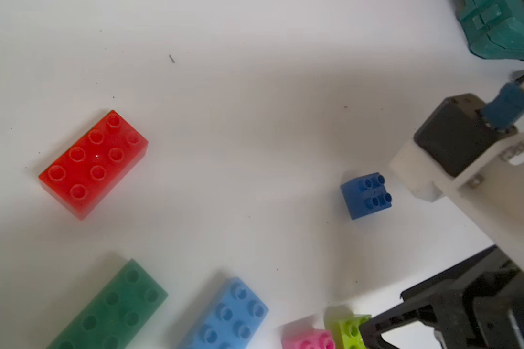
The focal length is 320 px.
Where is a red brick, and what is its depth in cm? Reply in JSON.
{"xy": [95, 163], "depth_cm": 20.2}
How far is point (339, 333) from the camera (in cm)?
23.9
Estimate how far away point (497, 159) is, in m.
0.15
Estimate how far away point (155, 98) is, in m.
0.25
